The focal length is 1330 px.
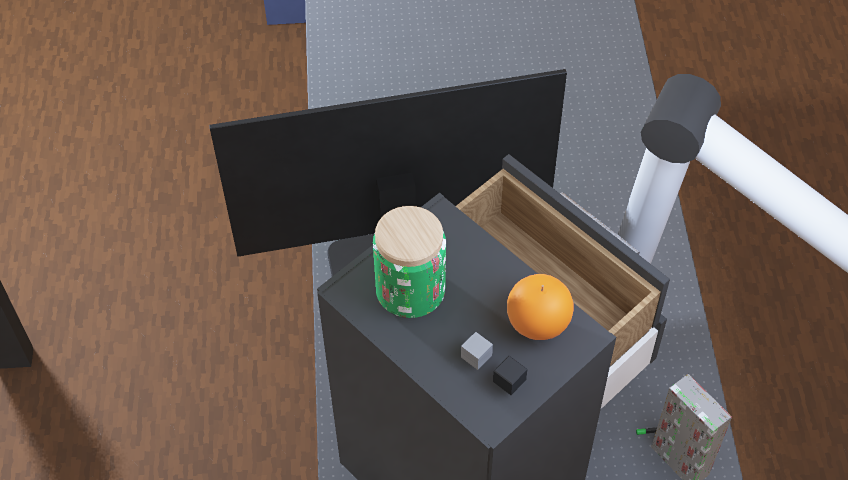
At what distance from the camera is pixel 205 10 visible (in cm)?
371.1

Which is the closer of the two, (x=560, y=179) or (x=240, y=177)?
(x=240, y=177)

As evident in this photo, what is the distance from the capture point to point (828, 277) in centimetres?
318.8

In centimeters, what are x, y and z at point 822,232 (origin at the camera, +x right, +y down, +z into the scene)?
(50.8, -1.0, 169.3)

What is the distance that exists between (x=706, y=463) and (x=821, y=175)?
1.597 m

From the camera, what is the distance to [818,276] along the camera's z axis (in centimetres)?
319.0

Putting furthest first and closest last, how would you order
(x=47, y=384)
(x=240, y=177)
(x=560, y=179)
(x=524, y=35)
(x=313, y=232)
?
(x=47, y=384) > (x=524, y=35) > (x=560, y=179) > (x=313, y=232) > (x=240, y=177)

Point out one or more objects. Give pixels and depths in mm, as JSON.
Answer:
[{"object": "box", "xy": [690, 430], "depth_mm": 1914}, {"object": "jar", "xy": [409, 261], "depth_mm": 1523}]

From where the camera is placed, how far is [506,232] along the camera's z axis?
1839 millimetres

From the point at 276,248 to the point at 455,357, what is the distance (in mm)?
594

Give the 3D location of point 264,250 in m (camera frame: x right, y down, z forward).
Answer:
(-0.253, 0.017, 2.103)

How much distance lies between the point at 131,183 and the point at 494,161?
1.578 m

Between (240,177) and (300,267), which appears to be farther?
(300,267)

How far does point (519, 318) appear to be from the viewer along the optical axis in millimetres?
1563

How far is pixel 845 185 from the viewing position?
3.346 meters

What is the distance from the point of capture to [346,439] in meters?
1.941

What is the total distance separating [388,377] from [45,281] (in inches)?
70.29

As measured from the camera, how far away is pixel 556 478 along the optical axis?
1.815m
